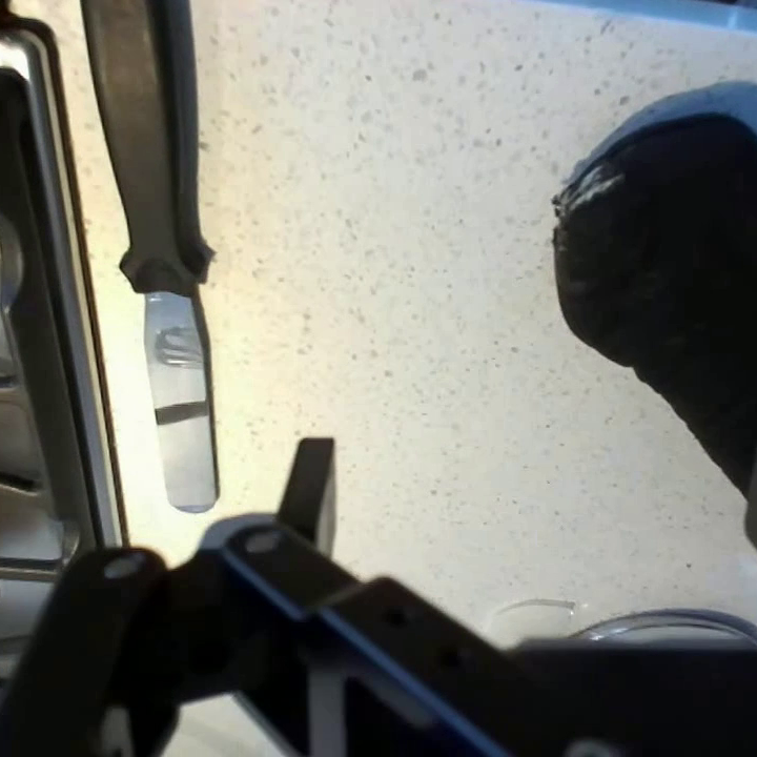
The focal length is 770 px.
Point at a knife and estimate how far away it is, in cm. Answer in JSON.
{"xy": [140, 43], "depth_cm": 26.4}
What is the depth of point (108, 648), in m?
0.091
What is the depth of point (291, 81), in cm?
29.0
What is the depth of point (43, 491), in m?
0.398
